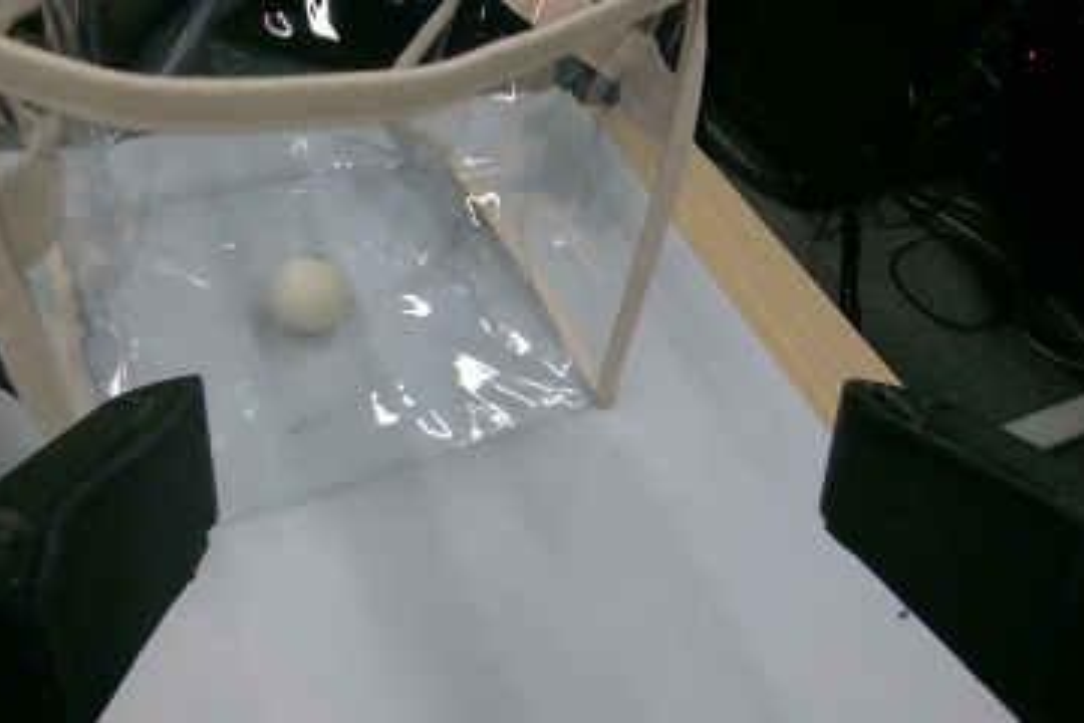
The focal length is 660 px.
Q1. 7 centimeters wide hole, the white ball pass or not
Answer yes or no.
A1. Yes

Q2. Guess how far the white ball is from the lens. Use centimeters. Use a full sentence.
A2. The camera sees the white ball at a depth of 32.6 centimeters.

